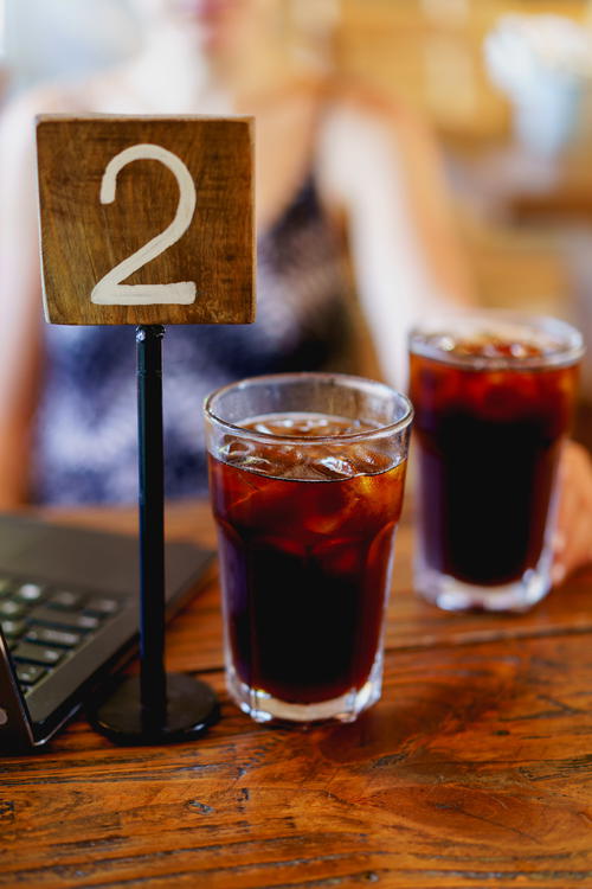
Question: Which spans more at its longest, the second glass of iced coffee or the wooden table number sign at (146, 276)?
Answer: Looks like the wooden table number sign.

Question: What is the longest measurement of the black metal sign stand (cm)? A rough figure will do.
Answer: 17 centimetres.

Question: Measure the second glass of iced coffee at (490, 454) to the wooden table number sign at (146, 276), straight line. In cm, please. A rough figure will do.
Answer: ~22 centimetres

